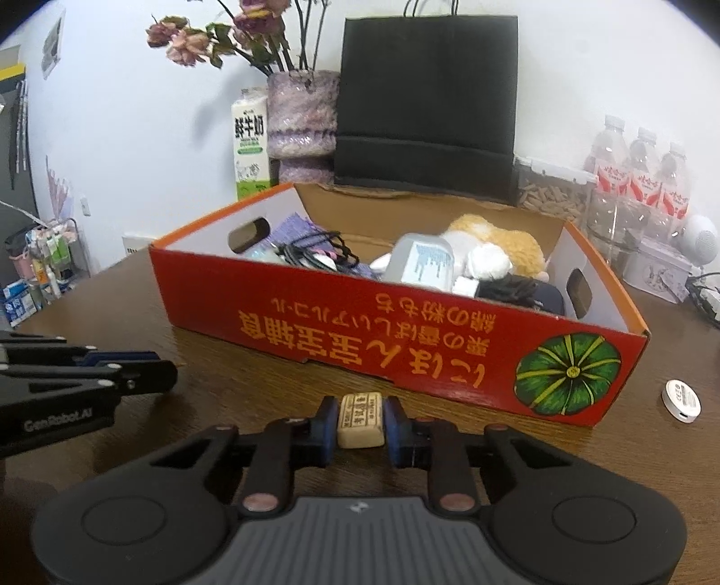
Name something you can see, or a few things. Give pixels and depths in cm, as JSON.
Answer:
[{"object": "pale cork", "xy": [361, 420], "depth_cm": 14.6}, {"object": "box", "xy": [360, 333], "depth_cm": 18.2}, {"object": "jar", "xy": [548, 193], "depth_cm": 36.4}]

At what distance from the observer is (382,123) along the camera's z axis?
1.339ft

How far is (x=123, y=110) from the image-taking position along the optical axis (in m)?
0.717

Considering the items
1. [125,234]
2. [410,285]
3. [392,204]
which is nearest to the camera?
[410,285]

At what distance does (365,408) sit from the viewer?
0.149m

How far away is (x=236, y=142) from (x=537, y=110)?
524mm

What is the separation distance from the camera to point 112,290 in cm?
31.3

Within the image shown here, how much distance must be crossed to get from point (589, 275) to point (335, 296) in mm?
201

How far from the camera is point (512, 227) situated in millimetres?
325

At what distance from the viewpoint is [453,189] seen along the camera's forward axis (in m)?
0.417

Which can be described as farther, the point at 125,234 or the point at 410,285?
the point at 125,234

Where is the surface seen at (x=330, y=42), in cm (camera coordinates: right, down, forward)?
(-5.7, -51.5, 44.7)

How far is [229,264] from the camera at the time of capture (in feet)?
0.612

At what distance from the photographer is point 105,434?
156 mm

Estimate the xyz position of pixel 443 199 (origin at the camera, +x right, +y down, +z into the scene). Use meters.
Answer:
(0.089, -0.137, 0.338)

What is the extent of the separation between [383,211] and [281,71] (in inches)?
12.30

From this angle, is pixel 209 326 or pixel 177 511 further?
pixel 209 326

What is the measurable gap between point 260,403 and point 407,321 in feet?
0.322
